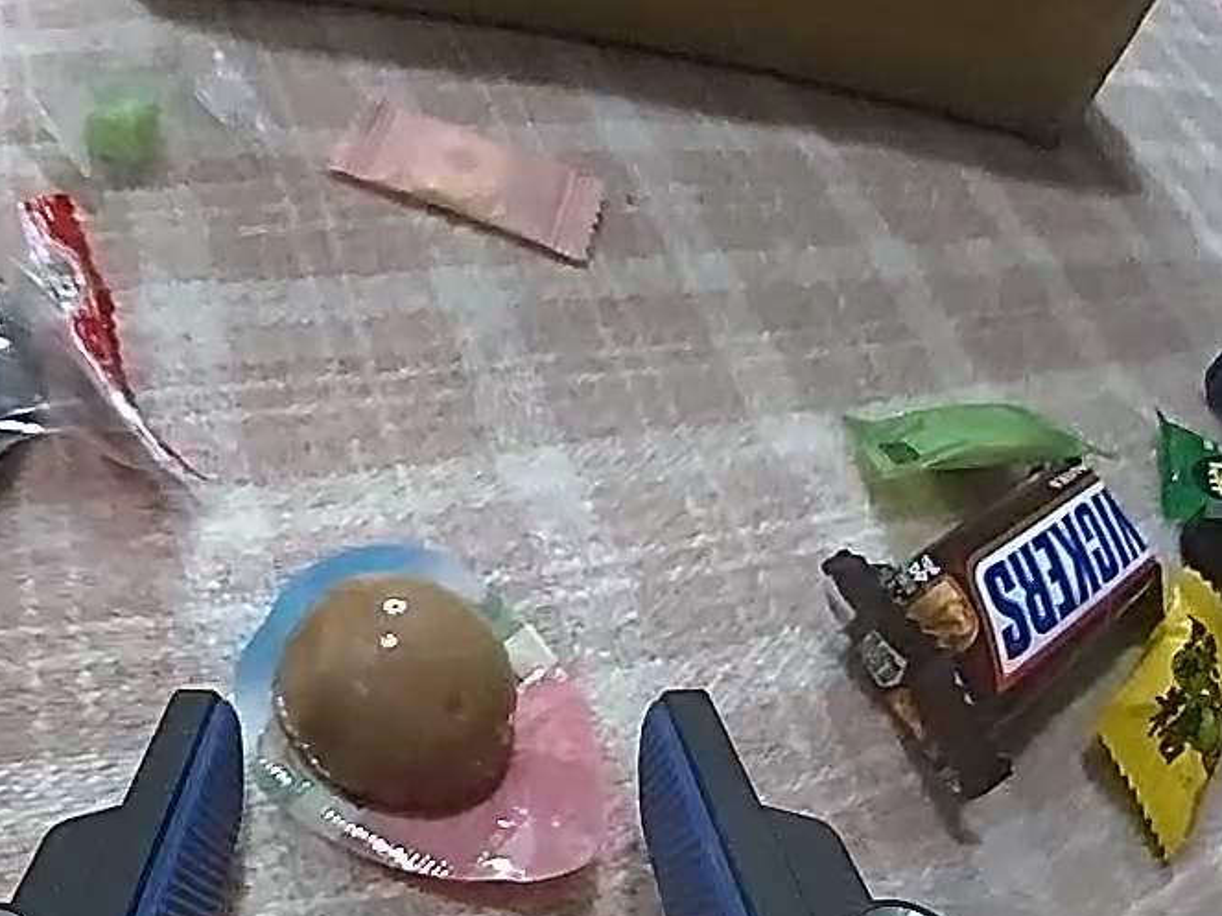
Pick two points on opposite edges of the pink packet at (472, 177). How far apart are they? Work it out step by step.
True span ≈ 4.9 cm
Opposite edges: (351, 132), (598, 224)
Apparent span = √((598 - 351)² + (224 - 132)²) = 264 px
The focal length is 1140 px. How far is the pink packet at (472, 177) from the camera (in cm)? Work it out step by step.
Distance = focal length · true span / apparent span = 1140 · 4.9 / 264 = 21.2 cm
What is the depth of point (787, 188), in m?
0.232
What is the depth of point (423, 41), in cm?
23.5
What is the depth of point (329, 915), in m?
0.121
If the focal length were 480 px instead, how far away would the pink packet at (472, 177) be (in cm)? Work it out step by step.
Distance = focal length · true span / apparent span = 480 · 4.9 / 264 = 8.9 cm
